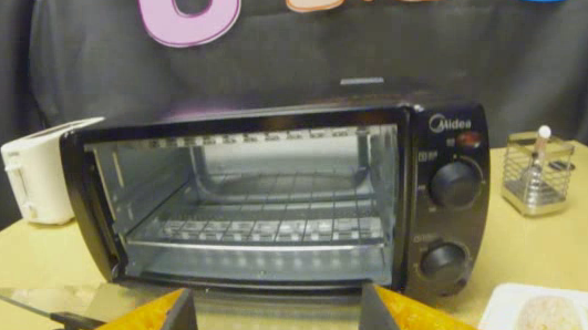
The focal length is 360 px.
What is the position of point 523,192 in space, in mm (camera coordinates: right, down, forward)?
(303, 44, 410)

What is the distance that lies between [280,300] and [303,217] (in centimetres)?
13.7

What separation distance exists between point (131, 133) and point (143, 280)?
169mm

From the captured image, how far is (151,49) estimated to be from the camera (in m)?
0.73

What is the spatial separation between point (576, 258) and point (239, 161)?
17.69 inches

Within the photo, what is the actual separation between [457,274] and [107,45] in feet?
2.82

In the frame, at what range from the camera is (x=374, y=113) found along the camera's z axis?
228 millimetres

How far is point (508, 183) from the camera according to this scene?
45.6 centimetres

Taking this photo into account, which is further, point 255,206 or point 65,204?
point 65,204

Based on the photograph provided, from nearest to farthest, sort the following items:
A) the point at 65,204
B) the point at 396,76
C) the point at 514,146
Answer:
the point at 514,146
the point at 65,204
the point at 396,76

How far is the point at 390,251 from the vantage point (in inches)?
10.90

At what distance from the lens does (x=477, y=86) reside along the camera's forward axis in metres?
0.65

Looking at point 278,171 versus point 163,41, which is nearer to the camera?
point 278,171

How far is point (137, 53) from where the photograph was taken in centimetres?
73.8

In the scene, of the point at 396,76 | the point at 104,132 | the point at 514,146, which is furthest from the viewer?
the point at 396,76

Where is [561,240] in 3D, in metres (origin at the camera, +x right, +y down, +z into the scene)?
(0.314, 0.105, 0.331)

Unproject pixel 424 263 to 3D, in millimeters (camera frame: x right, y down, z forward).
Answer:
(100, 86, 256)

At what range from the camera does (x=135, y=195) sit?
34.1 centimetres

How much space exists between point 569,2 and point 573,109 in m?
0.27

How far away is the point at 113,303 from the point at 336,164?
0.33 meters

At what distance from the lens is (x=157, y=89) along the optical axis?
763 millimetres

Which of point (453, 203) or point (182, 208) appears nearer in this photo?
point (453, 203)

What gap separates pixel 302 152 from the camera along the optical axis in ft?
1.56
